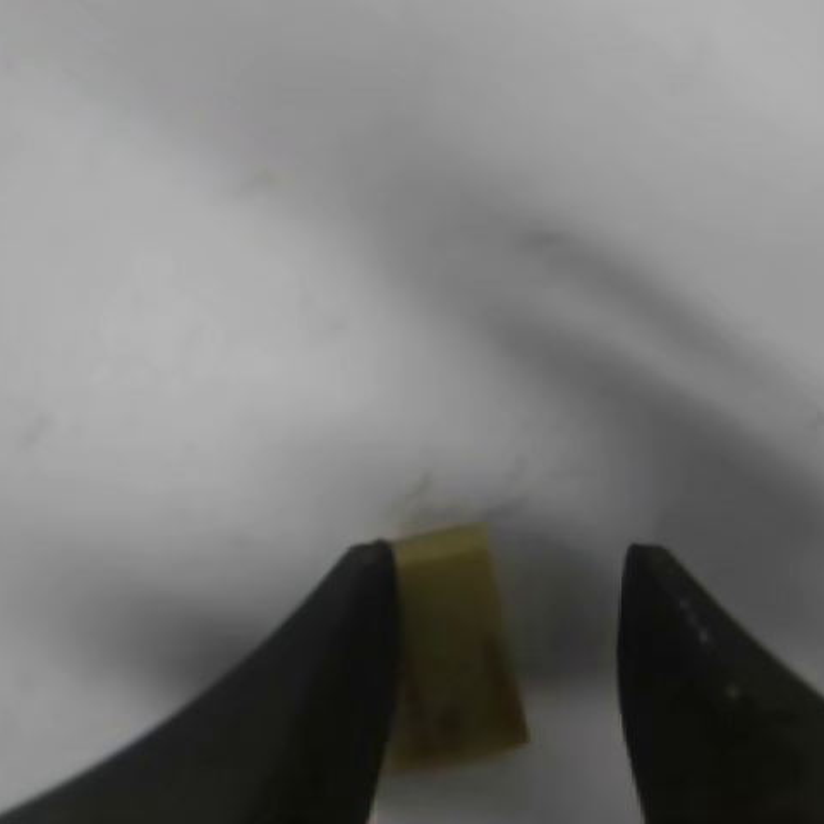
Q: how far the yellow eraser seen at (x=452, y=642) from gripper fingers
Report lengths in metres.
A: About 0.01m.
